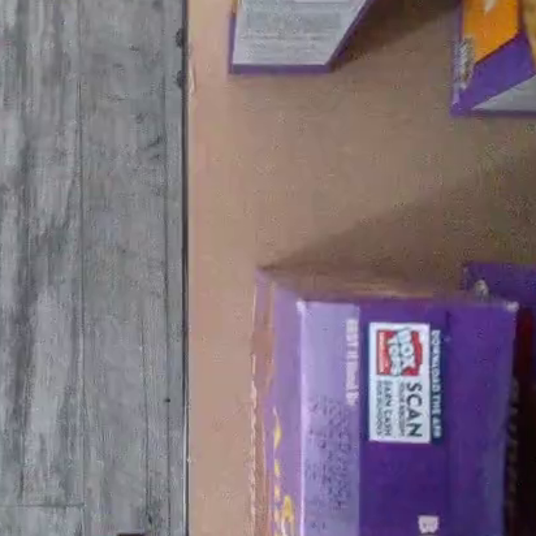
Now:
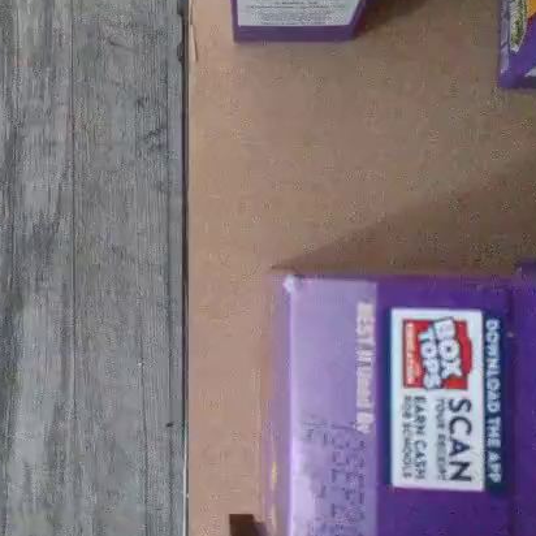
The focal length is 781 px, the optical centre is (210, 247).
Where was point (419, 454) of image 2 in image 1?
[387, 419]
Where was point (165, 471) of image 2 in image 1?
[164, 440]
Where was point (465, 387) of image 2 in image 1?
[417, 374]
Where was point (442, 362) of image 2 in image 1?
[403, 358]
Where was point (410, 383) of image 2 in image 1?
[381, 372]
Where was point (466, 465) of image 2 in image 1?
[418, 426]
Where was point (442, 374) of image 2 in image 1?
[403, 366]
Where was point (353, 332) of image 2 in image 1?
[344, 339]
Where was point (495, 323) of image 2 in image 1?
[437, 332]
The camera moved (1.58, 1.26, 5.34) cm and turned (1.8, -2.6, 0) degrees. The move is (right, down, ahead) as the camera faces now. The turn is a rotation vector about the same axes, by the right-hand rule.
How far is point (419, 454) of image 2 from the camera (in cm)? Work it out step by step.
In image 1: (387, 419)
Lens distortion: small
Without the rotation = (387, 419) rotated by (-1.8, 2.6, 0) degrees = (426, 447)
Disparity in x = 426 − 419 = 7 px, too small to triangulate
Depth by eye ≈ 10.9 cm
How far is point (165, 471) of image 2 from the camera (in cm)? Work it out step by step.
In image 1: (164, 440)
Lens distortion: small
Without the rotation = (164, 440) rotated by (-1.8, 2.6, 0) degrees = (199, 466)
Disparity in x = 199 − 165 = 34 px
Pixels from centre = 199 − 210 = -11 px
Depth = (focal length × move right − pixels from centre × move ahead) ÷ disparity = (781 × 1.58 − (-11) × 5.34) ÷ 34 = (1233.98 − (-58.74)) ÷ 34 = 1292.72 ÷ 34 = 38.0 cm
